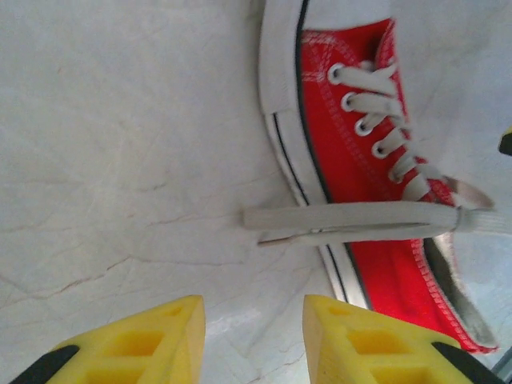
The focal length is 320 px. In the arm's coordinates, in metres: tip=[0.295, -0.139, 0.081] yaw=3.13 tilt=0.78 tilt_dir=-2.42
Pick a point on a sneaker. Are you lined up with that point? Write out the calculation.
Sneaker: at (382, 215)
Where the gripper would land, going straight down: (170, 273)
Error right in the image ≈ 0.079 m
Error up in the image ≈ 0.026 m
Image right, in the arm's axes = (cos(yaw), sin(yaw)) = (cos(3.13), sin(3.13)) = (-1.000, 0.012)
Image up, in the arm's axes = (-sin(yaw), cos(yaw)) = (-0.012, -1.000)
Move = error right × image right + error up × image up = 0.079 × (-1.000, 0.012) + 0.026 × (-0.012, -1.000) = (-0.079, -0.025) m
Goal = tip + move = (0.295, -0.139) + (-0.079, -0.025) = (0.216, -0.164) m
Distance to move = √((-0.079)² + (-0.025)²) = 0.083 m
Lined up (within 0.02 m)? 0.083 ≥ 0.02, so no
